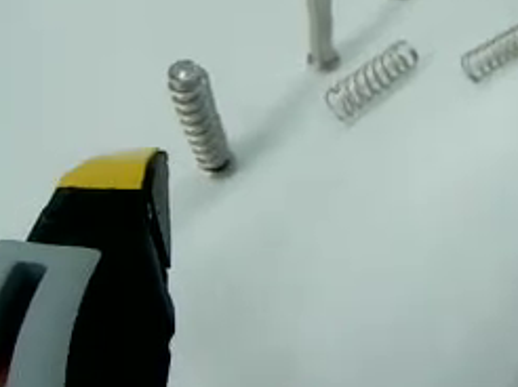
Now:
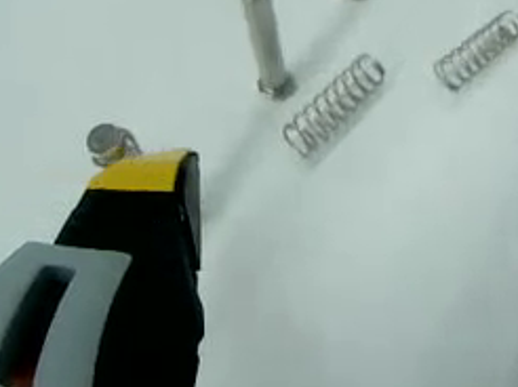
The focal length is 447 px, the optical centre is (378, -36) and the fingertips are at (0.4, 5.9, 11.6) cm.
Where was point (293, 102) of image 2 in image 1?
[336, 74]
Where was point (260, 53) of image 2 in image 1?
[314, 28]
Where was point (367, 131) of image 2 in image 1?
[397, 108]
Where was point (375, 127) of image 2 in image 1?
[405, 105]
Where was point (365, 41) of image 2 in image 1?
[404, 31]
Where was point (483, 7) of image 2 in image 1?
[509, 14]
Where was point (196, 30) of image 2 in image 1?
[255, 8]
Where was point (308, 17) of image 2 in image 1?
[355, 9]
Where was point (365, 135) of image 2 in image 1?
[395, 111]
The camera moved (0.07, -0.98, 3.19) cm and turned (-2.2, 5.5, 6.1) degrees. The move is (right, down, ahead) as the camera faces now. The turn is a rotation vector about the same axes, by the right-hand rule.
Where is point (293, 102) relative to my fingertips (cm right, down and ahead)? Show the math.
In image 1: (336, 74)
Lens distortion: small
Without the rotation = (336, 74) rotated by (2.2, -5.5, -6.1) degrees = (304, 63)
Parallax in y = 63 − 102 = -39 px
Pixels from centre = 63 − (-36) = 99 px
Depth = (focal length × move down − pixels from centre × move ahead) / parallax = (447 × (-0.98) − 99 × 3.19) / (-39) = (-438.06 − 315.81) / (-39) = -753.87 / (-39) = 19.3 cm
Right of the camera ≈ -3.8 cm
Down from the camera ≈ 6.2 cm
From the fingertips = (right, down, depth) − fingertips = (-3.8, 6.2, 19.3) − (0.4, 5.9, 11.6) = (-4.2, 0.3, 7.7) cm
Between the fingers? no
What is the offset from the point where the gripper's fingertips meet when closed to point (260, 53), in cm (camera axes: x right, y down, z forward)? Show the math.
In image 1: (314, 28)
Lens distortion: too large to triangulate
Depth by eye ≈ 17.5 cm
Right of the camera ≈ -4.8 cm
Down from the camera ≈ 3.6 cm
From the fingertips = (right, down, depth) − fingertips = (-4.8, 3.6, 17.5) − (0.4, 5.9, 11.6) = (-5.2, -2.3, 5.9) cm
Between the fingers? no
